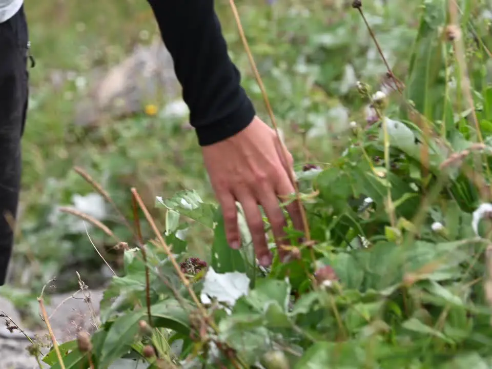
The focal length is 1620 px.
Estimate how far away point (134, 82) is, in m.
5.47
